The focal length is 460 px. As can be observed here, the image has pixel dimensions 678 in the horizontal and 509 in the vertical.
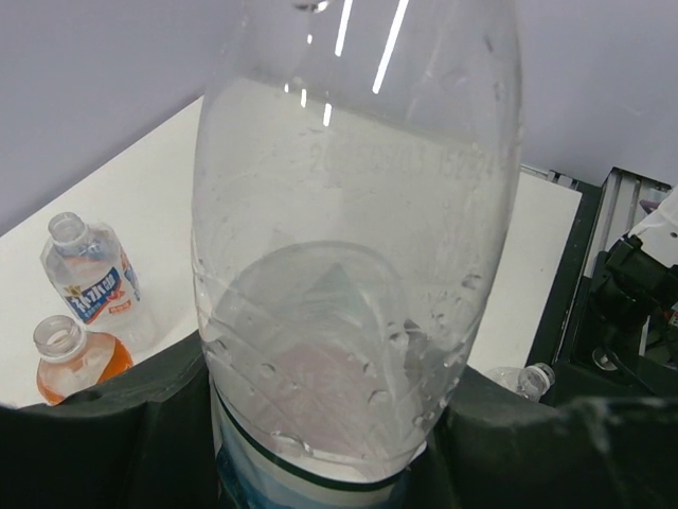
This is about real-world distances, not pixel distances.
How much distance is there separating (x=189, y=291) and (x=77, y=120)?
328mm

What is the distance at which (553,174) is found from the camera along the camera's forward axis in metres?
0.794

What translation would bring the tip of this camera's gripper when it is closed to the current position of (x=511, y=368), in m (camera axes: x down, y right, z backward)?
(0.114, 0.208, -0.385)

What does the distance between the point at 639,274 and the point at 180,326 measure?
0.521 meters

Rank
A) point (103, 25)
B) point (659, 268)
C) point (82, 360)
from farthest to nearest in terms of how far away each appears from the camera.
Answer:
point (103, 25), point (659, 268), point (82, 360)

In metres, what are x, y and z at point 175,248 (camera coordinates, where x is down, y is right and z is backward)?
(-0.008, -0.229, -0.636)

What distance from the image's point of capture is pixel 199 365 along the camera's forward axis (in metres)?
0.092

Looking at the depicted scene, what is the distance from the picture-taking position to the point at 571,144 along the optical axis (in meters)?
0.772

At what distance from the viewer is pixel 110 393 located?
0.244ft

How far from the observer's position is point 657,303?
19.75 inches

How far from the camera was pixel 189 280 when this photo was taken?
23.67 inches

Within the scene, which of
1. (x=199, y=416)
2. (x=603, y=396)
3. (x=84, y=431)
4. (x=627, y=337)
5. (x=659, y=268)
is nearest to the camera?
(x=84, y=431)

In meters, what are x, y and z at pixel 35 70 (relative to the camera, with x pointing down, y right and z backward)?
(-0.242, -0.400, -0.593)

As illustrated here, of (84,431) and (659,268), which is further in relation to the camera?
(659,268)

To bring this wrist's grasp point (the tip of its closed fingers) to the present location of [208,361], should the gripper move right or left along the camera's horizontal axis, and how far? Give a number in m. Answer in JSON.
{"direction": "left", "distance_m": 0.020}

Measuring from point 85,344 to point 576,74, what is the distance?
74.0 centimetres

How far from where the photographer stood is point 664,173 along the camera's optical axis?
73.0 cm

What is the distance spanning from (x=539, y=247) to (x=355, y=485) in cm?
66.8

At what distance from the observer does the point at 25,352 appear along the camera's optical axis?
523 millimetres

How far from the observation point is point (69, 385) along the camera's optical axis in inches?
12.34

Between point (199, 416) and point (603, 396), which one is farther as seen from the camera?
point (603, 396)

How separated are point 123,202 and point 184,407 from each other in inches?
27.11

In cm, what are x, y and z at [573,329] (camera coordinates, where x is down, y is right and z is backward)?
(9.2, 29.0, -56.6)

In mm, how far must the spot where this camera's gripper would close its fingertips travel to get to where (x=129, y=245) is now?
566

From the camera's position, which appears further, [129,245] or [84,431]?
[129,245]

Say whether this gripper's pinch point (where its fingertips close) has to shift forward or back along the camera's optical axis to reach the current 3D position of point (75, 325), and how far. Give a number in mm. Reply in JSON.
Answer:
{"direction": "forward", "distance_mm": 159}

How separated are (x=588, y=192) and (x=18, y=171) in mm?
862
